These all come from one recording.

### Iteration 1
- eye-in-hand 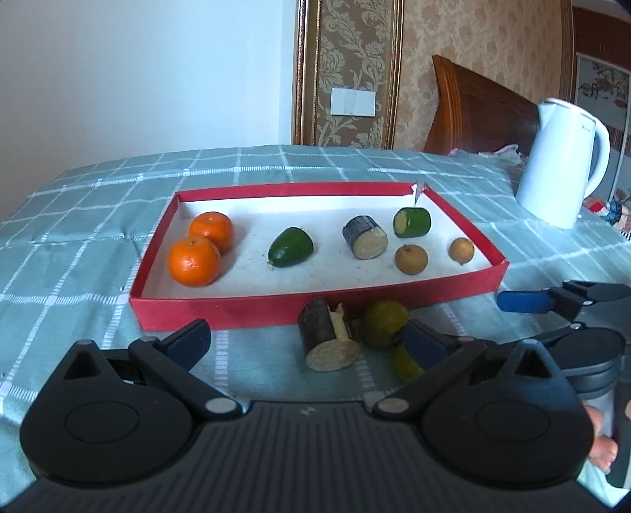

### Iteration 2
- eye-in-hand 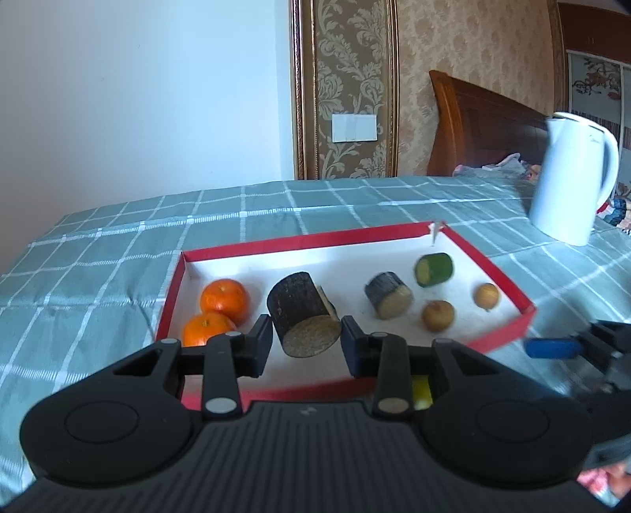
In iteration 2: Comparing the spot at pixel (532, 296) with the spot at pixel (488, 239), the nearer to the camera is the spot at pixel (532, 296).
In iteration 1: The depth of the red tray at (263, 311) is 0.19 metres.
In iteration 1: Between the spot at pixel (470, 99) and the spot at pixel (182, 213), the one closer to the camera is the spot at pixel (182, 213).
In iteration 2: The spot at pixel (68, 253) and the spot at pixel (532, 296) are 0.67 metres apart.
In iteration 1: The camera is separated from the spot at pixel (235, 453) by 0.05 metres.
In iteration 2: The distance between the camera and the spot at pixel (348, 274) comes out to 0.31 metres.
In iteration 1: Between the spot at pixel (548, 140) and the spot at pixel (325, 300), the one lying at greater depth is the spot at pixel (548, 140).
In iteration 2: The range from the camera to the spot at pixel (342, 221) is 0.45 metres.
